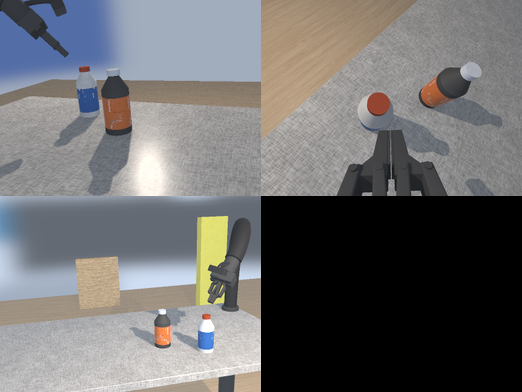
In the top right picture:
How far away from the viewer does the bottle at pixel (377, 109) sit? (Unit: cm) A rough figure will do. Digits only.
15

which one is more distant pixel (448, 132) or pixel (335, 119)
pixel (448, 132)

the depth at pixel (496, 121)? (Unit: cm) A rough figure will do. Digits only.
36

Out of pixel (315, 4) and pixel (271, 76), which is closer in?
pixel (271, 76)

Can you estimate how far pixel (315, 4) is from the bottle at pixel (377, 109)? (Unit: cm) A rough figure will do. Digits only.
191

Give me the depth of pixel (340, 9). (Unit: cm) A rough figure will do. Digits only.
146

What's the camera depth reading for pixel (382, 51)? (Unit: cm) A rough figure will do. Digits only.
35

